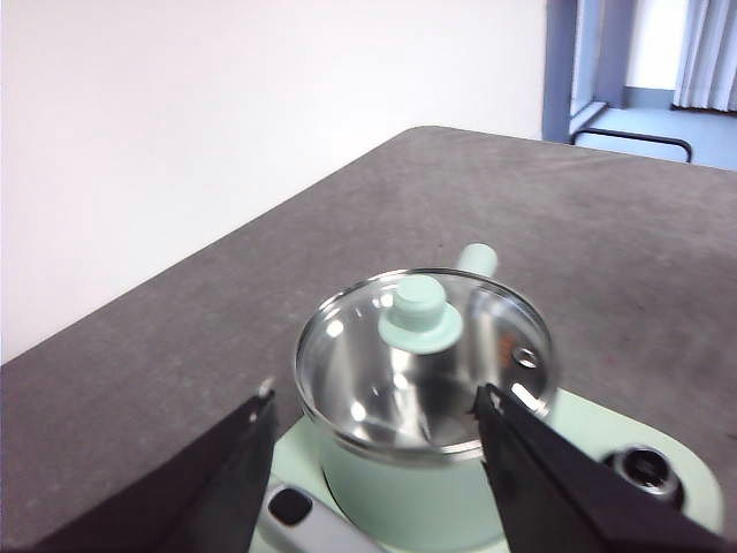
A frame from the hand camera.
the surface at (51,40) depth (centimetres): 53
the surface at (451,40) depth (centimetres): 111
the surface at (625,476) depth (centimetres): 32
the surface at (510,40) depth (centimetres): 132
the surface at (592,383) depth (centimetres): 47
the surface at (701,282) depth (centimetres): 57
